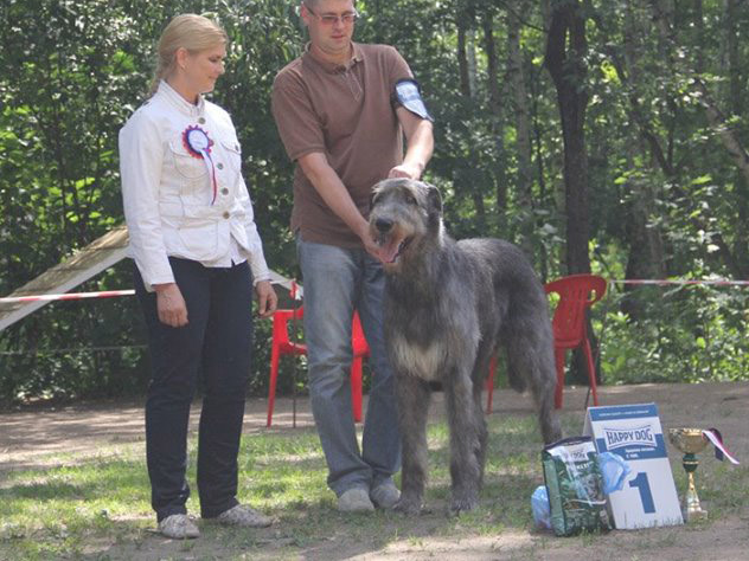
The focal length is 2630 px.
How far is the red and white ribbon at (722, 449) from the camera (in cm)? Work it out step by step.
Edge pixels: (710, 428), (734, 465)
True span: about 16.8 cm
Apparent span = sqrt((734 - 710)^2 + (465 - 428)^2) = 44 px
Depth = focal length * true span / apparent span = 2630 * 16.8 / 44 = 1004.2 cm
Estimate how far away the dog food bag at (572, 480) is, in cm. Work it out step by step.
Edge pixels: (568, 438), (581, 532)
True span: about 34.2 cm
Apparent span = sqrt((581 - 568)^2 + (532 - 438)^2) = 95 px
Depth = focal length * true span / apparent span = 2630 * 34.2 / 95 = 946.8 cm
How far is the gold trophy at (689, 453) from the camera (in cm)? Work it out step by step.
Edge pixels: (686, 427), (704, 517)
True span: about 34.3 cm
Apparent span = sqrt((704 - 686)^2 + (517 - 427)^2) = 92 px
Depth = focal length * true span / apparent span = 2630 * 34.3 / 92 = 980.5 cm
